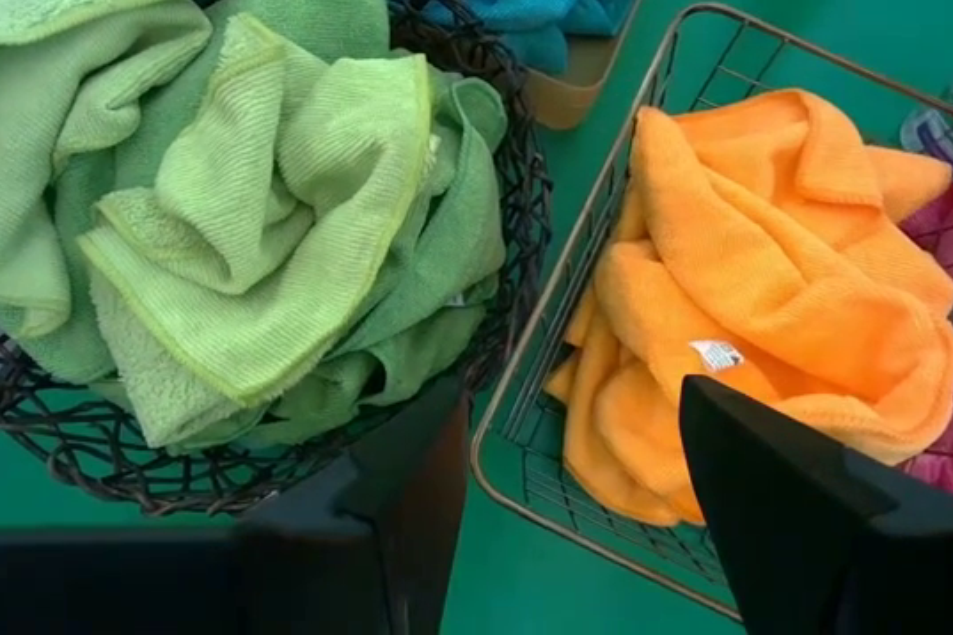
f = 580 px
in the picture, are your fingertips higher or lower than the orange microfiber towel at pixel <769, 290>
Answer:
The fingertips are lower in the picture.
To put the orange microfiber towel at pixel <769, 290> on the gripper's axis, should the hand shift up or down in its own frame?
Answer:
Shift down.
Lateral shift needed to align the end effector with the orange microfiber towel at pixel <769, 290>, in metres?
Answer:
0.117 metres right, approximately.
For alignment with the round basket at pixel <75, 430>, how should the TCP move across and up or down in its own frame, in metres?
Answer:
It's 0.236 metres left and 0.103 metres down.
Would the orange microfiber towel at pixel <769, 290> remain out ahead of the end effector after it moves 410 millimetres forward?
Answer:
No.
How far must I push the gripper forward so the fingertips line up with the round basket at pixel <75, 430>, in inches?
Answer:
About 6.2 inches.
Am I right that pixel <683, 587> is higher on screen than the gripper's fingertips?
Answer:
No.
